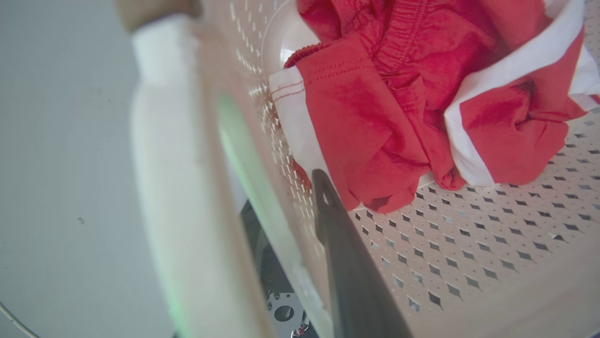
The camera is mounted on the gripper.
### i need the depth for point (66, 288)
Answer in cm. Round it.
approximately 43 cm

### i need the depth for point (44, 125)
Answer in cm. Round it.
approximately 36 cm

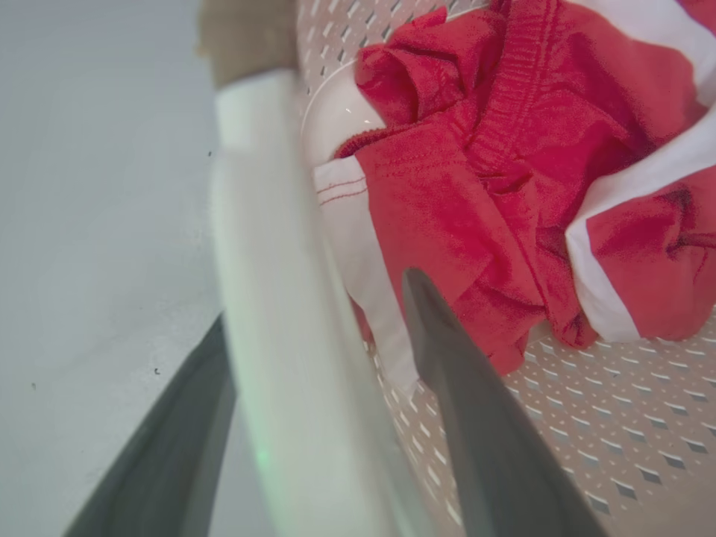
### i need the depth for point (579, 161)
Answer in cm. Round it.
approximately 18 cm

### i need the depth for point (118, 78)
Answer in cm. Round it.
approximately 17 cm

